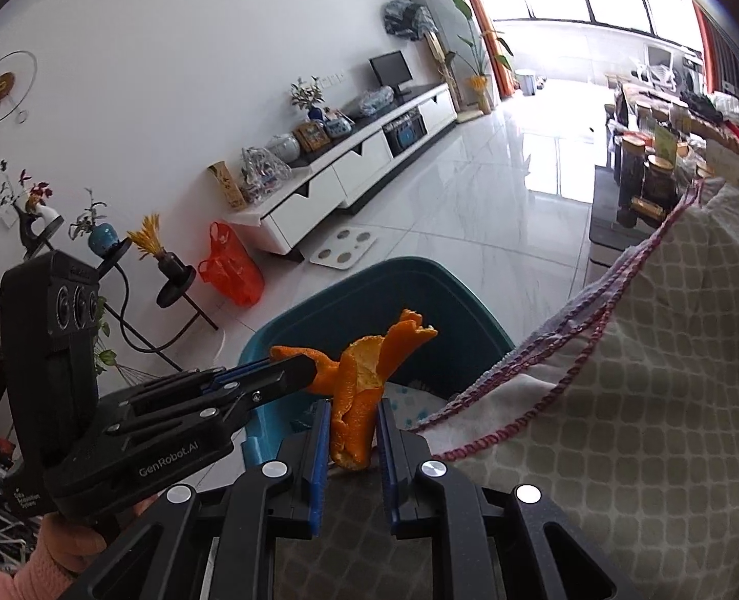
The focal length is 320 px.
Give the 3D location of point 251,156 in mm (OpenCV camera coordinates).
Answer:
(-598, -762, 1438)

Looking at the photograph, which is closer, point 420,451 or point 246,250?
point 420,451

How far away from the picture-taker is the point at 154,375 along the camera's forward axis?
136.5 cm

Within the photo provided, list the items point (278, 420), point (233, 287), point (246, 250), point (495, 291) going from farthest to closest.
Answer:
point (246, 250), point (233, 287), point (495, 291), point (278, 420)

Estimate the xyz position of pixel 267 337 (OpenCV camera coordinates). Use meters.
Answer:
(-0.091, 0.033, 0.271)

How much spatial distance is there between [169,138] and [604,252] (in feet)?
5.729

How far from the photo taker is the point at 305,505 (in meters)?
0.063

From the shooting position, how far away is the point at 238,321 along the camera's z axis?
144.4 cm

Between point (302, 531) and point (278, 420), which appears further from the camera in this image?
point (278, 420)

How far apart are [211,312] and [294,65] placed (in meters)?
1.593

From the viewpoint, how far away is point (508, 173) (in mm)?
1615

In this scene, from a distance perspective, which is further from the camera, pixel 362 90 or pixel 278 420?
pixel 362 90

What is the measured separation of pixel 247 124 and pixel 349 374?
1786 mm

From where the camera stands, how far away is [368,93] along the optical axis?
75.34 inches

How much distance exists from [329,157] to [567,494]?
5.520ft

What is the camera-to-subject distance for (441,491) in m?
0.066

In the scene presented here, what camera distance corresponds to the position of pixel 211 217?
144.5 cm

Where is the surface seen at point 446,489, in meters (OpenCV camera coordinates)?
(0.020, 0.046, 0.065)

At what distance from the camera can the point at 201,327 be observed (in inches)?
60.59

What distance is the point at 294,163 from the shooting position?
5.098 ft

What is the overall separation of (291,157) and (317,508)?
5.796 ft

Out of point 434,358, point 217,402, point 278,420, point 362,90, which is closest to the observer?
point 217,402

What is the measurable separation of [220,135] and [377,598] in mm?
1796
